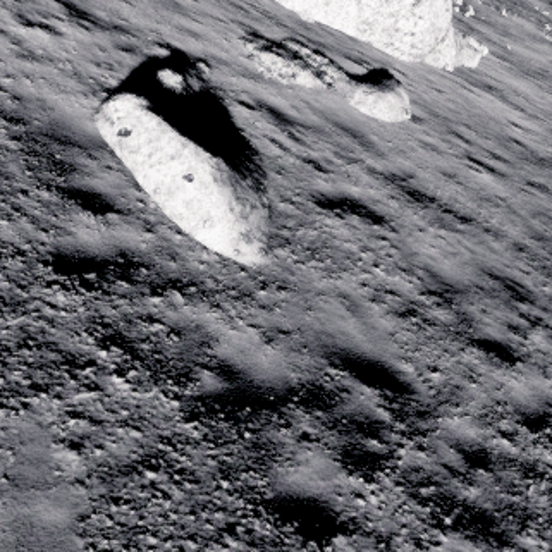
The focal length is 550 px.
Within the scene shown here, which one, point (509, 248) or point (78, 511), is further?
point (509, 248)

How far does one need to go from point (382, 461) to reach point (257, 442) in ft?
4.43

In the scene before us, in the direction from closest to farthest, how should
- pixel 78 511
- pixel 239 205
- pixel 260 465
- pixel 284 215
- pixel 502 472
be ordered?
pixel 78 511 < pixel 260 465 < pixel 502 472 < pixel 239 205 < pixel 284 215

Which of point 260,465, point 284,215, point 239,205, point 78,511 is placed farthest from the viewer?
point 284,215

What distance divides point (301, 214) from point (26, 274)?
12.9ft

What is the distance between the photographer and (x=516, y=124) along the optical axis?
53.6 ft

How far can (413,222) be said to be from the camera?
9397 millimetres

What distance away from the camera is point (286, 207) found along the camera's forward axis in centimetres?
812

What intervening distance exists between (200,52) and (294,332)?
21.5ft

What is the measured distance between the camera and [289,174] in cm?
878

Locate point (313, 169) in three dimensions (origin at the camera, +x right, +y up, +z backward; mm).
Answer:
(650, 1861, -9196)

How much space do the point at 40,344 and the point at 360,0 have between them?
514 inches

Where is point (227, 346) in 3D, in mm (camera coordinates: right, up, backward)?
(-493, -684, -5996)

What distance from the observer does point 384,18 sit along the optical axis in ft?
47.7

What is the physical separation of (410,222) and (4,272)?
631cm

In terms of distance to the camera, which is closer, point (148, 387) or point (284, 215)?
point (148, 387)

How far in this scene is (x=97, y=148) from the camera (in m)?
7.28

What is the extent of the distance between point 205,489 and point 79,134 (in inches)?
190

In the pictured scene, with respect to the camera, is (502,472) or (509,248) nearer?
(502,472)

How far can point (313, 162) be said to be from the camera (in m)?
9.34

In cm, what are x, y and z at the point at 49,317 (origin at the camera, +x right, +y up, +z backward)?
(-210, -33, -538)

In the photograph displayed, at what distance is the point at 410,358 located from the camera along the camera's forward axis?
7016 mm

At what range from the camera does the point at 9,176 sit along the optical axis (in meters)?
6.34
